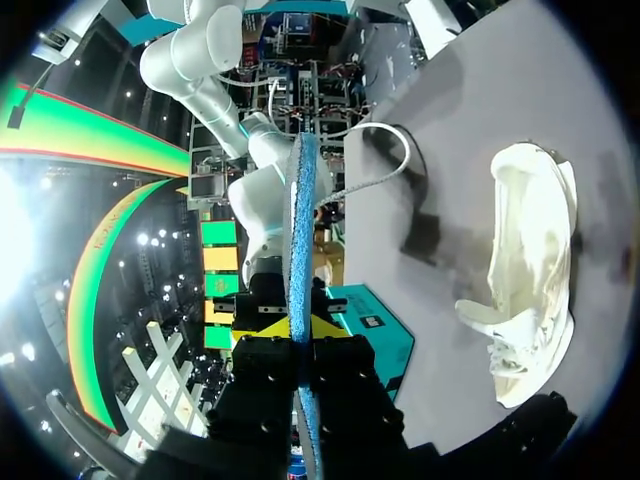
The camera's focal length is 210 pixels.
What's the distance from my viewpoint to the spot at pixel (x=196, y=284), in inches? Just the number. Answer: 268.9
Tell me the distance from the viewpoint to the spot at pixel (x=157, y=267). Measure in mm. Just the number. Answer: 5029
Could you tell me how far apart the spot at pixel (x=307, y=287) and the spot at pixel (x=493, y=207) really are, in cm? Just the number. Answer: 29.7
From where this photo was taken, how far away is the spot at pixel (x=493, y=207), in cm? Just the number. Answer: 21.5
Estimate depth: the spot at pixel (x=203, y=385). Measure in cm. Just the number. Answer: 540.6
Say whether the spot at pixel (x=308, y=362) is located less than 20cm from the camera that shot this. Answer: yes
